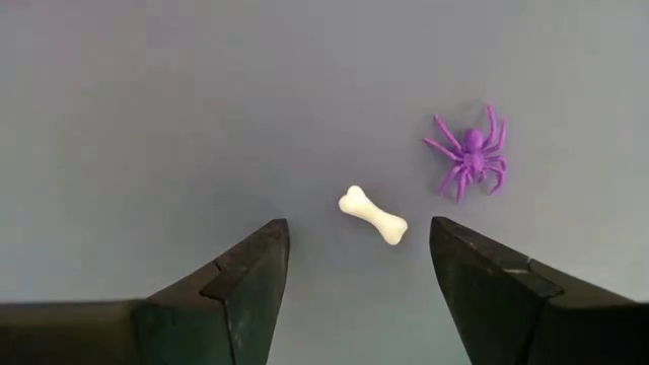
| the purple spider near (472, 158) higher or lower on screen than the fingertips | higher |
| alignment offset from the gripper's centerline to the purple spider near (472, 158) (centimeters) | 4.0 right and 2.4 up |
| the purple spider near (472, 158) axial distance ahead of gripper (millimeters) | 11 |
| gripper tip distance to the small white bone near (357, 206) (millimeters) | 11 |
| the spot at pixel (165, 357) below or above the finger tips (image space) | below |
